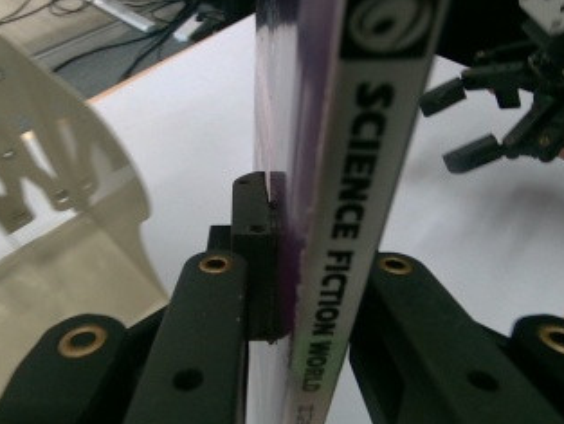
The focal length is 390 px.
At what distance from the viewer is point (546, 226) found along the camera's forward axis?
38.7cm

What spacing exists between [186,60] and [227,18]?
1500 millimetres

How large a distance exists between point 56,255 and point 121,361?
1.019 feet

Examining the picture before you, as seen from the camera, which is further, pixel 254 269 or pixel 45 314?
pixel 45 314

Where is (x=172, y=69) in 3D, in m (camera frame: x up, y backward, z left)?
(0.185, -0.499, 0.143)

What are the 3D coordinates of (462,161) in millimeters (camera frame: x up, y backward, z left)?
(41, -324, -145)

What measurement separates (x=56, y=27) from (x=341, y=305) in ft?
7.211

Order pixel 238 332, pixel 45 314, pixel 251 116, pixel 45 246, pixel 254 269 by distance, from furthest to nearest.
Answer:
1. pixel 251 116
2. pixel 45 246
3. pixel 45 314
4. pixel 254 269
5. pixel 238 332

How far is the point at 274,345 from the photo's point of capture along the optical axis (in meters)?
0.088

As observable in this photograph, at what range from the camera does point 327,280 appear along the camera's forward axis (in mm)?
61

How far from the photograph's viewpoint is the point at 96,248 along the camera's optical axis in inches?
12.93

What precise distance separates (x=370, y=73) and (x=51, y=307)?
32.7 centimetres

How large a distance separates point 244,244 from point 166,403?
0.042 m

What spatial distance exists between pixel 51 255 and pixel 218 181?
16.3 centimetres

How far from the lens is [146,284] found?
312mm

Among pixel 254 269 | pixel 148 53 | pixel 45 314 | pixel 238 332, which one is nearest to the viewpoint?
pixel 238 332

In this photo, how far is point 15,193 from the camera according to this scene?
28.9 centimetres

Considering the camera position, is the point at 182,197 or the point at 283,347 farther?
the point at 182,197

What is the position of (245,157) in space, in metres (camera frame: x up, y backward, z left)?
(0.057, -0.409, 0.038)

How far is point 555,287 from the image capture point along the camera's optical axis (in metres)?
0.345

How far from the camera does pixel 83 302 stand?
0.978 feet

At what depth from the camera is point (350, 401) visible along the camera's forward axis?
27.2cm

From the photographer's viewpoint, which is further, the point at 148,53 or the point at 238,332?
the point at 148,53
